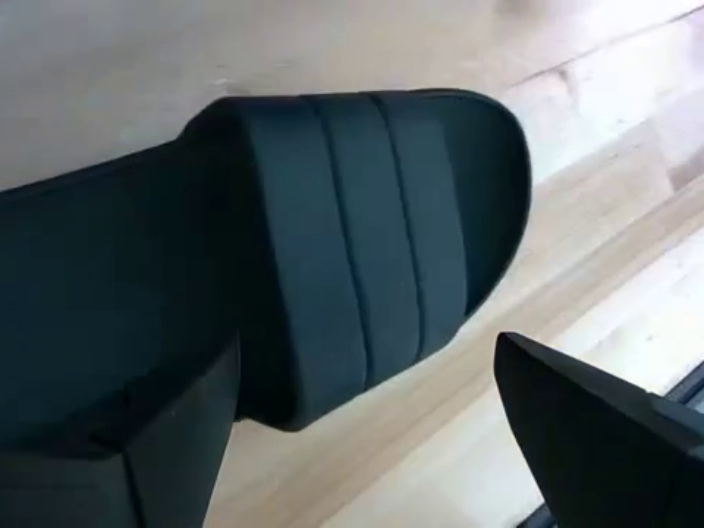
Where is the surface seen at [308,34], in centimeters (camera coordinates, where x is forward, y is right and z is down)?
(17.9, -1.7, -8.7)

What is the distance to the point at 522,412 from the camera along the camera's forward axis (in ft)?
0.312

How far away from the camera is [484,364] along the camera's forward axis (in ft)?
0.710

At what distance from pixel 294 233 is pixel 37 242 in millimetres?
68

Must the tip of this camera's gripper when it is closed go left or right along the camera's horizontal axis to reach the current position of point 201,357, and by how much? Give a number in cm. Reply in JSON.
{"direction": "left", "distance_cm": 3.3}

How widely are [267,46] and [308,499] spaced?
0.568 ft

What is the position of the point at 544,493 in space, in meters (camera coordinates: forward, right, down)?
(0.089, 0.036, 0.043)

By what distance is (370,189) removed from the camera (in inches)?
5.01

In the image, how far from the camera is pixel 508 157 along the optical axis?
0.594 ft

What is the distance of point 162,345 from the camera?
12.8cm

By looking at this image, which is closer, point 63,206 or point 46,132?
point 63,206

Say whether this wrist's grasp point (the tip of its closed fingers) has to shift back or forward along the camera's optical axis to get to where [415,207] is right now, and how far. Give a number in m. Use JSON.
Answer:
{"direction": "forward", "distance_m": 0.027}

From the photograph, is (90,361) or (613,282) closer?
(90,361)

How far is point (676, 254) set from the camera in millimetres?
268

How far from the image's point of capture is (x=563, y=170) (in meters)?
0.232

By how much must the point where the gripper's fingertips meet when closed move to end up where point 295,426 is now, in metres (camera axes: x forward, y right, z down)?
(0.016, -0.019, 0.023)

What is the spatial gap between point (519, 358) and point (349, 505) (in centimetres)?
12.9

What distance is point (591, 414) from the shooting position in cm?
7.5

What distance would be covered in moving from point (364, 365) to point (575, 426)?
2.40 inches

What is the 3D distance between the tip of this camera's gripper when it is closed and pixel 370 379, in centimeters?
2.8

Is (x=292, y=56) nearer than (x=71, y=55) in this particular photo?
No

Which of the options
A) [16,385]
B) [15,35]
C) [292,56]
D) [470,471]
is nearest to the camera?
[16,385]

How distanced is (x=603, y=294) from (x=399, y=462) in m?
0.135

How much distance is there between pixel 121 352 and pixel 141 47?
0.101m

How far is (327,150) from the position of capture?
0.120 metres

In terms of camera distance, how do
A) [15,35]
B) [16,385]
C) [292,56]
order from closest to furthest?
[16,385] < [15,35] < [292,56]

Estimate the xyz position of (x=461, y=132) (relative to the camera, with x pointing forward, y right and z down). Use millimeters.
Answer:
(172, 39, -47)
